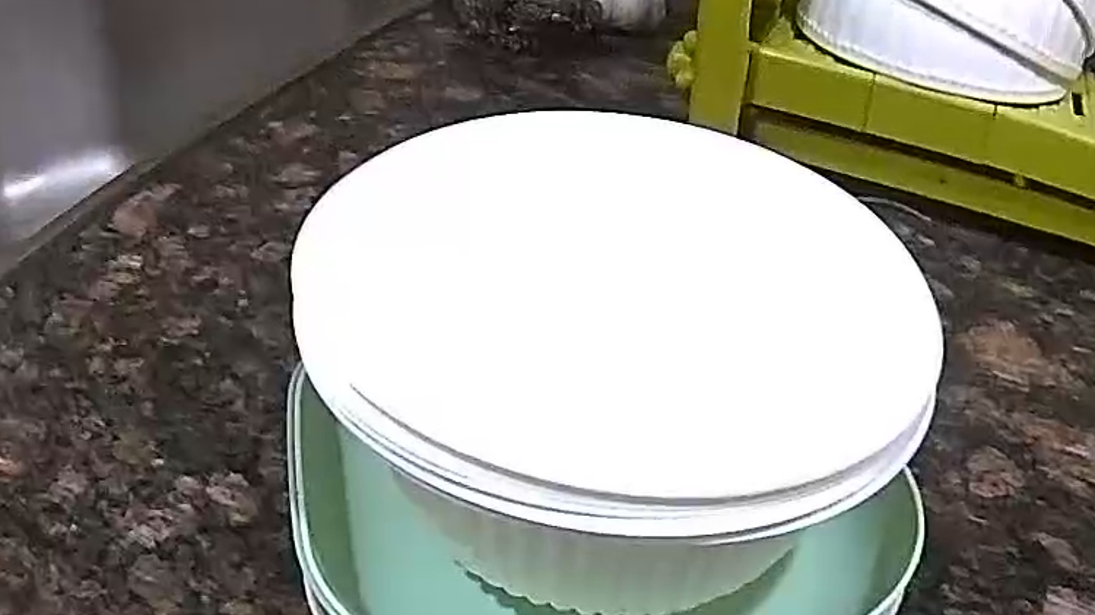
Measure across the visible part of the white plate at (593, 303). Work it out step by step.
Real size: about 12.7 cm
Edge pixels: (292, 270), (941, 344)
Size in pixels = sqrt((941 - 292)^2 + (344 - 270)^2) = 653 px
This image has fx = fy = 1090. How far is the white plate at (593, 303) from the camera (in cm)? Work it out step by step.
Depth = focal length * real size / size in pixels = 1090 * 12.7 / 653 = 21.2 cm
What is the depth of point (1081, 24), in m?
0.356
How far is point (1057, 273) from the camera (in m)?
0.378
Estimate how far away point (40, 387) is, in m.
0.328
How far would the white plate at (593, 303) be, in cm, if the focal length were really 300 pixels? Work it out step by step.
Depth = focal length * real size / size in pixels = 300 * 12.7 / 653 = 5.8 cm
